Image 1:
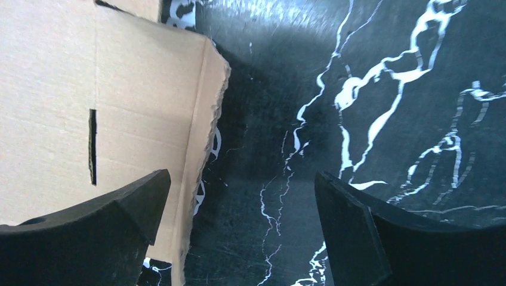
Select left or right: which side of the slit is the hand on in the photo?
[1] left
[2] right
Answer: [2]
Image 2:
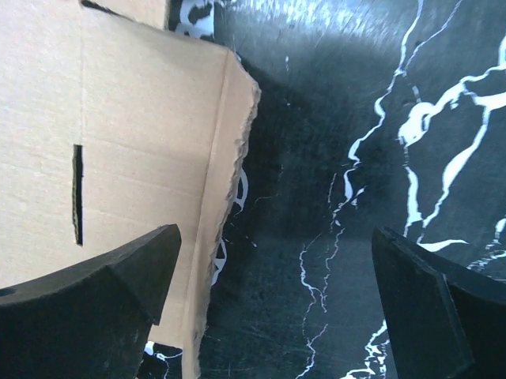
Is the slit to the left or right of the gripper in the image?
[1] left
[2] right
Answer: [1]
